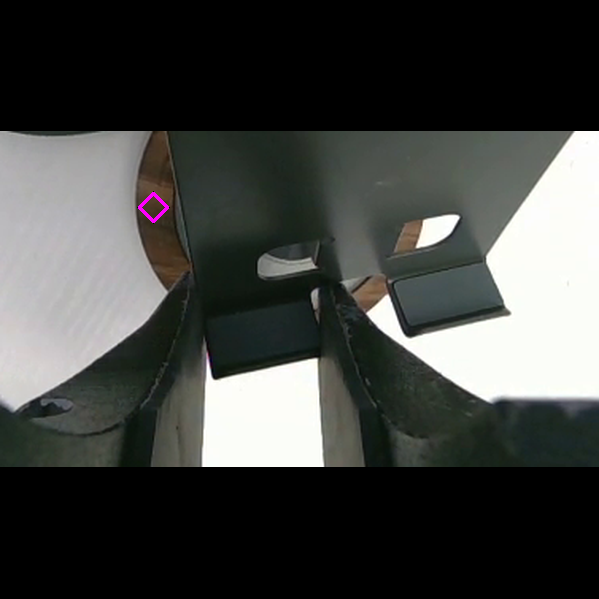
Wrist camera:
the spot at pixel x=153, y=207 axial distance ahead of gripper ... 3.9 cm
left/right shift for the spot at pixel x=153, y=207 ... left: 3.4 cm
